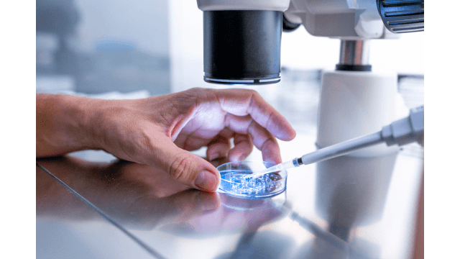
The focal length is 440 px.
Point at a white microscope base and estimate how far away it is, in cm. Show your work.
Location: (358, 108)
Endpoints: (318, 131), (397, 85)
Size in pixels = √((397 - 318)² + (131 - 85)²) = 91 px
Real size ≈ 9.4 cm
Depth = focal length × real size / size in pixels = 440 × 9.4 / 91 = 45.5 cm
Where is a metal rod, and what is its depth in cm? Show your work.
Location: (353, 52)
Endpoints: (340, 53), (368, 50)
Size in pixels = √((368 - 340)² + (53 - 50)²) = 28 px
Real size ≈ 3.0 cm
Depth = focal length × real size / size in pixels = 440 × 3.0 / 28 = 47.1 cm
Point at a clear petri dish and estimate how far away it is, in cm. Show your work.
Location: (253, 184)
Endpoints: (221, 177), (285, 183)
Size in pixels = √((285 - 221)² + (183 - 177)²) = 64 px
Real size ≈ 5.4 cm
Depth = focal length × real size / size in pixels = 440 × 5.4 / 64 = 37.1 cm
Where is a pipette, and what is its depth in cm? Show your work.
Location: (385, 134)
Endpoints: (246, 178), (422, 123)
Size in pixels = √((422 - 246)² + (178 - 123)²) = 184 px
Real size ≈ 12.1 cm
Depth = focal length × real size / size in pixels = 440 × 12.1 / 184 = 28.9 cm
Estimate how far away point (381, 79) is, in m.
0.448
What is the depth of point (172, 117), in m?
0.404
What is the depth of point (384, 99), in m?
0.453
